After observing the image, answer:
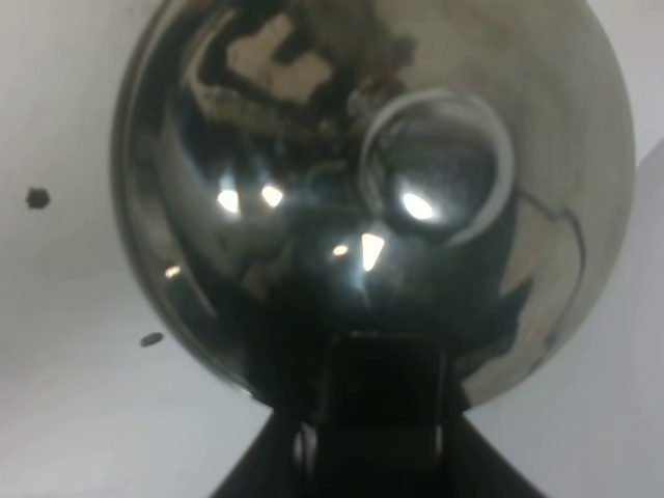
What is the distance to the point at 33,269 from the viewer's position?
0.216m

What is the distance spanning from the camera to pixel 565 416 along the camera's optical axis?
46.4 cm

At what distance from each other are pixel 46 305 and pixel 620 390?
14.90 inches

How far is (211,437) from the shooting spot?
36.4 cm

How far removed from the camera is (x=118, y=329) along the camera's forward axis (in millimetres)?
260

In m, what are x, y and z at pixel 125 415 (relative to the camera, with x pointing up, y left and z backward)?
(-0.078, 0.099, -0.304)

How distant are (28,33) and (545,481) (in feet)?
1.463

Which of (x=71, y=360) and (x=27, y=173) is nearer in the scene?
(x=27, y=173)

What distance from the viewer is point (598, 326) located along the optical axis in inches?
17.94

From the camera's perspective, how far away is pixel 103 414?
294 mm

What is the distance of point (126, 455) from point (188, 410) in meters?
0.039

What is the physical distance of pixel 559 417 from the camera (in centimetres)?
46.7

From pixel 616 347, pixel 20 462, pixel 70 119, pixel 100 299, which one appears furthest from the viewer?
pixel 616 347

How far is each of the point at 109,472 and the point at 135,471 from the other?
0.056 ft

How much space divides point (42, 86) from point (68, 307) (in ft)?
0.305

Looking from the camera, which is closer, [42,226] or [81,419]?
[42,226]

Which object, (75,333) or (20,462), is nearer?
(75,333)

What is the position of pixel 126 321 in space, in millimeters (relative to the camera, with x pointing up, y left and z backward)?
(-28, 84, -259)

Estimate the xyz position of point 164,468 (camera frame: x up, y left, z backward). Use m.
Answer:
(-0.123, 0.095, -0.360)

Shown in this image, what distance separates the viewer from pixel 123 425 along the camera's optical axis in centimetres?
30.9

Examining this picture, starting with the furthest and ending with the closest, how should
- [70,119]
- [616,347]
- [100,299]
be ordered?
[616,347], [100,299], [70,119]

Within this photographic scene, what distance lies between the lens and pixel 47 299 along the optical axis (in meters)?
0.229
